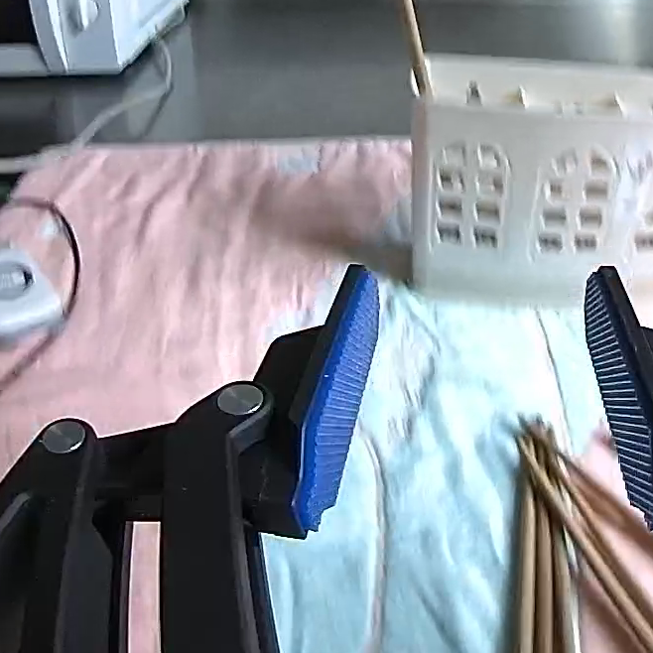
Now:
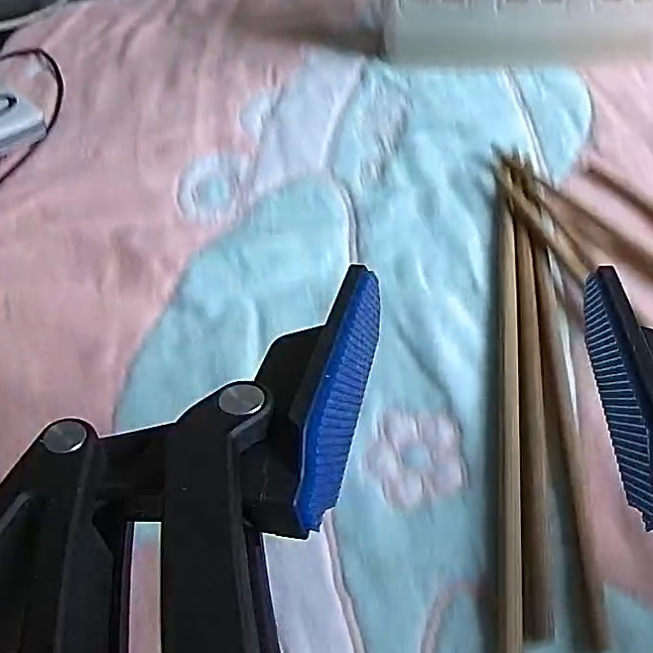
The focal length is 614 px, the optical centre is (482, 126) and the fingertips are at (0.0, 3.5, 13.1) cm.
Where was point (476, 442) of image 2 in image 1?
out of view
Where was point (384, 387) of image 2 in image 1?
[409, 650]
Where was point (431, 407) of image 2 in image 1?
out of view
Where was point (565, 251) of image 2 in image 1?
[580, 531]
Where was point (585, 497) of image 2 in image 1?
out of view
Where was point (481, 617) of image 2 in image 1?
out of view
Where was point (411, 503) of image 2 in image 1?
out of view
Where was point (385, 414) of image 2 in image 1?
out of view
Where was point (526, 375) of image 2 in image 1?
[538, 646]
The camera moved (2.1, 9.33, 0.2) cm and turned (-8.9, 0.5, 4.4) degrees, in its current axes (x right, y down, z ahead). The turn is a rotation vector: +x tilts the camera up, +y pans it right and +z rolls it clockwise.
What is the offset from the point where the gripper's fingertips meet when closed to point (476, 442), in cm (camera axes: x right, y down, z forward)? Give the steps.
In image 1: out of view, so can't triangulate
Estimated depth ≈ 20.1 cm
Right of the camera ≈ -0.2 cm
Down from the camera ≈ 11.4 cm
From the fingertips = (right, down, depth) - fingertips = (-0.2, 11.4, 20.1) - (0.0, 3.5, 13.1) = (-0.2, 7.9, 7.0) cm
Between the fingers? no
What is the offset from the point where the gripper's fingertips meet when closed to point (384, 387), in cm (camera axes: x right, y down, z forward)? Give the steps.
In image 1: (409, 650)
Lens distortion: too large to triangulate
Estimated depth ≈ 21.8 cm
Right of the camera ≈ -3.7 cm
Down from the camera ≈ 10.0 cm
From the fingertips = (right, down, depth) - fingertips = (-3.7, 10.0, 21.8) - (0.0, 3.5, 13.1) = (-3.7, 6.5, 8.7) cm
Between the fingers? no
